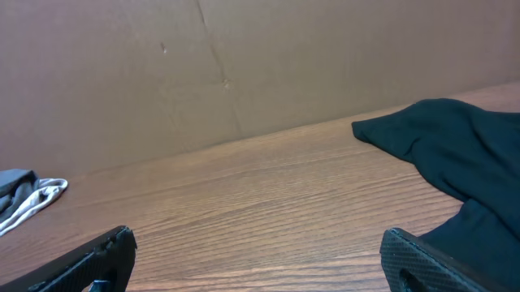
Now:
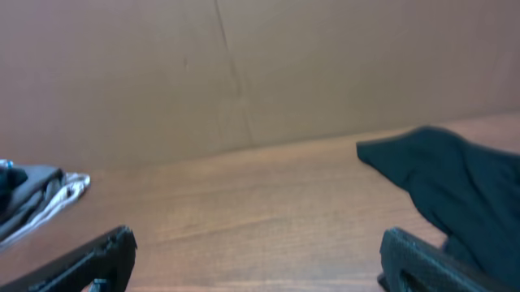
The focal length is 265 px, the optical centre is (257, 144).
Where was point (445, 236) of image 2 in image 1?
[461, 203]
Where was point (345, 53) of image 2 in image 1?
[332, 26]
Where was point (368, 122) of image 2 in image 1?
[363, 103]
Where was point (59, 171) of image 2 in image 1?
[31, 174]
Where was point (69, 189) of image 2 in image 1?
[42, 193]
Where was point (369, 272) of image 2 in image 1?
[373, 250]
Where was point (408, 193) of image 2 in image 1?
[412, 164]
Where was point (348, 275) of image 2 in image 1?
[350, 254]
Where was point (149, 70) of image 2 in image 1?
[125, 57]
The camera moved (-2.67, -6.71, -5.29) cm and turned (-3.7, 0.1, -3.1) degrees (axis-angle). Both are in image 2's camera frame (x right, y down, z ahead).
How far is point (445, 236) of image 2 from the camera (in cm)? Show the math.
Match in image 1: (461, 203)
Lens distortion: small
With the camera's turn undone = (461, 203) rotated by (3.7, -0.1, 3.1) degrees = (455, 196)
Shift in y = 196 - 236 = -40 px
Pixels from centre = 196 - 144 = 52 px
Depth = (focal length * move down - pixels from centre * move ahead) / shift = (265 * (-6.71) - 52 * (-5.29)) / (-40) = (-1778.15 - (-275.08)) / (-40) = -1503.07 / (-40) = 37.6 cm
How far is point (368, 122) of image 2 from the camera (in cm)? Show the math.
Match in image 1: (363, 103)
Lens distortion: small
With the camera's turn undone = (363, 103) rotated by (3.7, -0.1, 3.1) degrees = (366, 91)
Shift in y = 91 - 122 = -31 px
Pixels from centre = 91 - 144 = -53 px
Depth = (focal length * move down - pixels from centre * move ahead) / shift = (265 * (-6.71) - (-53) * (-5.29)) / (-31) = (-1778.15 - 280.37) / (-31) = -2058.52 / (-31) = 66.4 cm
